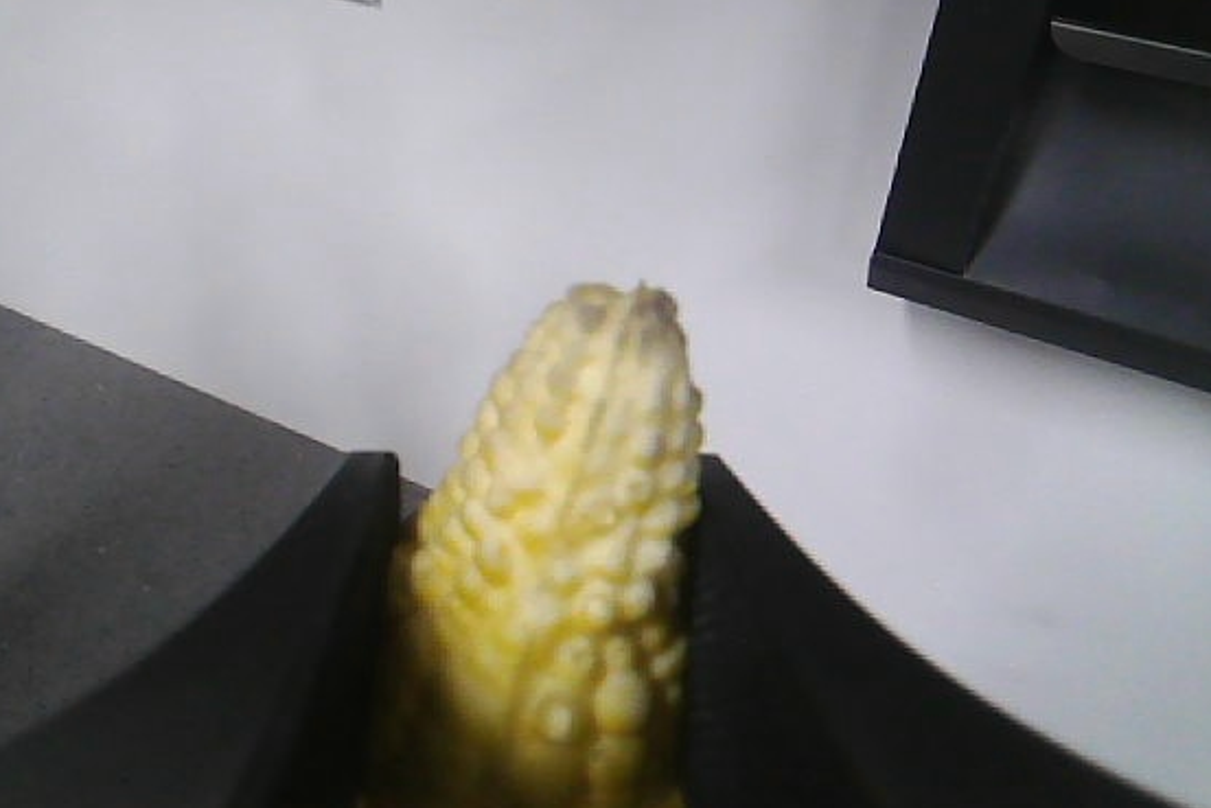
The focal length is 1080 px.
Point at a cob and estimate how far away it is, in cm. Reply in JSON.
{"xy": [528, 695], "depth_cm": 8.6}
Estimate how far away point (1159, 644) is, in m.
0.564
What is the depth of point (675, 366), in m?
0.100
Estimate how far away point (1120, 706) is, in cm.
59.2
